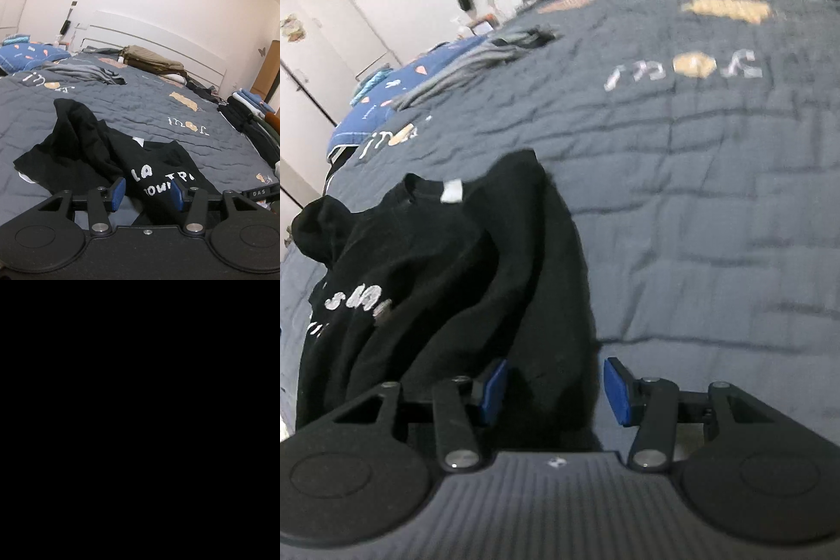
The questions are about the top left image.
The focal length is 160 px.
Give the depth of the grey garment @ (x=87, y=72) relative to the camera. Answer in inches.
25.7 inches
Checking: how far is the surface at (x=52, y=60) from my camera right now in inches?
32.9 inches
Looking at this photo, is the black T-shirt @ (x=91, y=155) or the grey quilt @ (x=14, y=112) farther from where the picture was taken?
The grey quilt
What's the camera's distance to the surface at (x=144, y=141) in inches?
15.7 inches
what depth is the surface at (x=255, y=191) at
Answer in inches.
8.1 inches
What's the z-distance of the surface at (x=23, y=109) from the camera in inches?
13.1 inches
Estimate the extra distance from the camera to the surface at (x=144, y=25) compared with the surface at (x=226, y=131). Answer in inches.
26.7 inches
